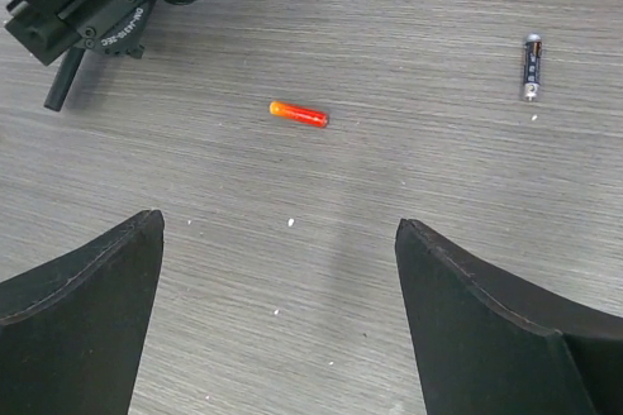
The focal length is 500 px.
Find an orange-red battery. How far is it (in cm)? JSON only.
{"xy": [280, 109], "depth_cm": 35.6}
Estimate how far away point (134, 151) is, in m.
0.402
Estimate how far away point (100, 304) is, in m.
0.102
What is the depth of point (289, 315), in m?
0.335
